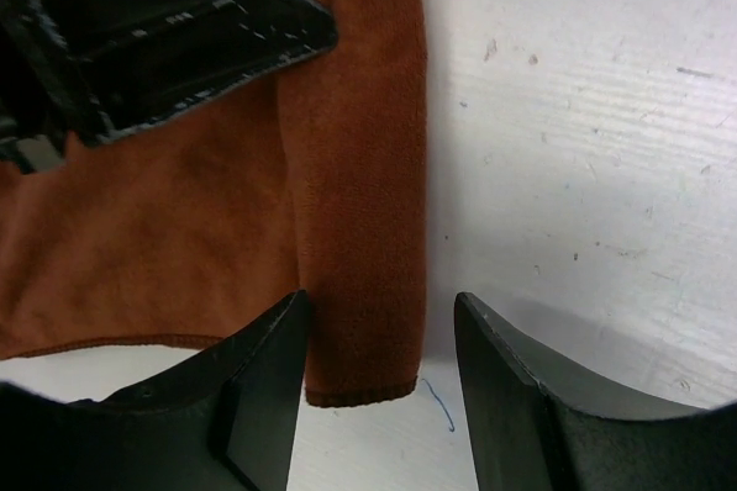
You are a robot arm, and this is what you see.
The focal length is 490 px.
Prompt: You're trying to reach the brown cloth seen at x=170, y=232. Move left or right?
Response: Left

Prompt: What's the distance from my viewpoint to the brown cloth seen at x=170, y=232? I need it in centimetres.
Response: 21.7 cm

